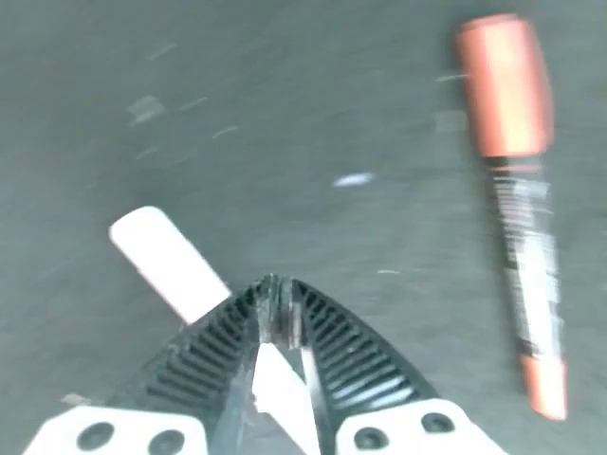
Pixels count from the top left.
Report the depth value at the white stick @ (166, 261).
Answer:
The camera is 14.4 cm from the white stick @ (166, 261).
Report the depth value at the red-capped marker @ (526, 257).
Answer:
The camera is 15.9 cm from the red-capped marker @ (526, 257).
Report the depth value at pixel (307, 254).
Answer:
The camera is 15.0 cm from pixel (307, 254).
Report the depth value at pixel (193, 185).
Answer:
The camera is 13.9 cm from pixel (193, 185).
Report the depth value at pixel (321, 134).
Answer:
The camera is 13.9 cm from pixel (321, 134).
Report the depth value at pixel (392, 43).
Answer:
The camera is 13.3 cm from pixel (392, 43).
